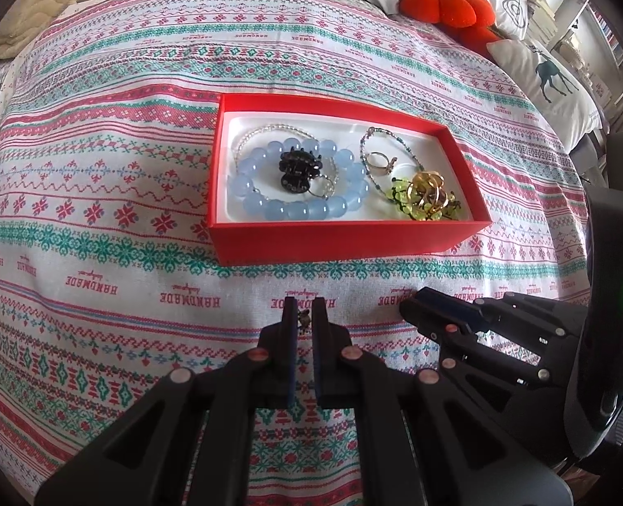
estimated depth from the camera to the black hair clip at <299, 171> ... 12.9 centimetres
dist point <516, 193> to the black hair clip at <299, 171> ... 32.2 centimetres
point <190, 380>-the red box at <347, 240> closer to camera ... point <190, 380>
